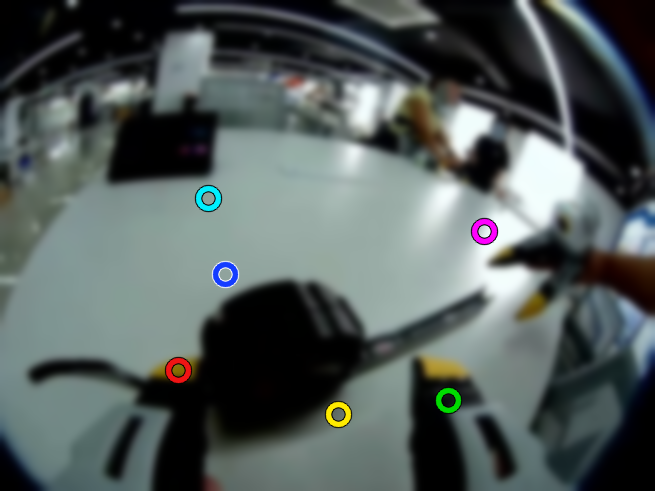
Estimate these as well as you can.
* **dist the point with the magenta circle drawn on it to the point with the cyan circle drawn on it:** 755 millimetres.
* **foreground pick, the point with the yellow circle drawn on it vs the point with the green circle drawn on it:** The point with the green circle drawn on it.
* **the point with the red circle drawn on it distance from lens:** 74 millimetres.
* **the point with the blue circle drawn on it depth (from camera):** 213 millimetres.
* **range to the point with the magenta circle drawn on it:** 616 millimetres.
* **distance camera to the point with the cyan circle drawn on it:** 326 millimetres.
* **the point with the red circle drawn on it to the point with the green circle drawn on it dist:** 115 millimetres.
